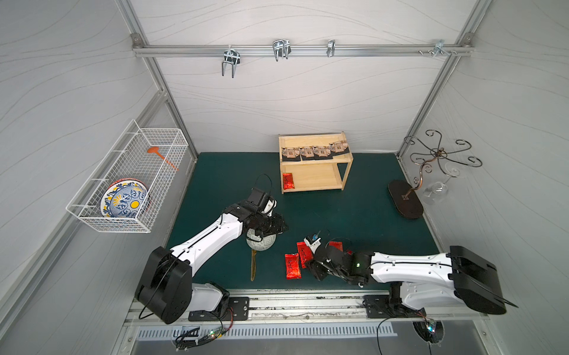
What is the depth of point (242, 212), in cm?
61.4
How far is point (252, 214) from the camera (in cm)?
62.2
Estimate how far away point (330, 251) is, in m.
0.607
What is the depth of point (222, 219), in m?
0.561
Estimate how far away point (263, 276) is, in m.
0.815
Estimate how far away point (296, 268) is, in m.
0.819
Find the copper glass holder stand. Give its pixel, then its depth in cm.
(407, 198), 102.6 cm
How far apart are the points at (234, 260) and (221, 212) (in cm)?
36.6
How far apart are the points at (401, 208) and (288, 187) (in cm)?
52.6
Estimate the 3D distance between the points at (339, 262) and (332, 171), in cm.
60.6
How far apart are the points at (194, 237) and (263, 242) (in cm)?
43.5
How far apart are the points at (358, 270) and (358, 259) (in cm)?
2.9
